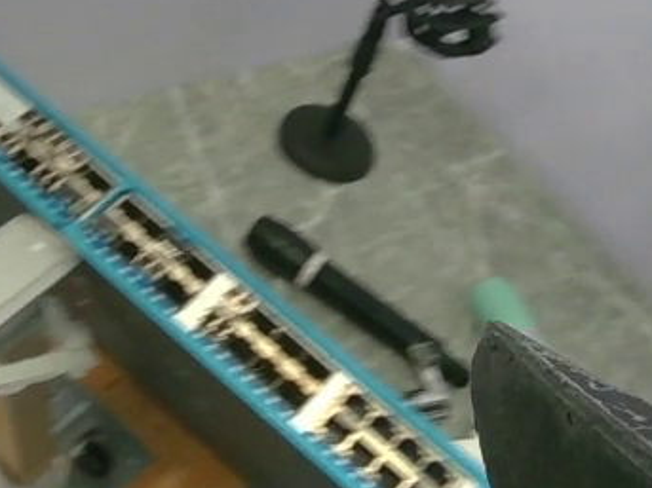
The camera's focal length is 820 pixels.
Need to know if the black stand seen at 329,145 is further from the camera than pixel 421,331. yes
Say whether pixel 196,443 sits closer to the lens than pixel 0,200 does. no
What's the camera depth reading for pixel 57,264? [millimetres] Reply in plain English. Roughly 366 millimeters.
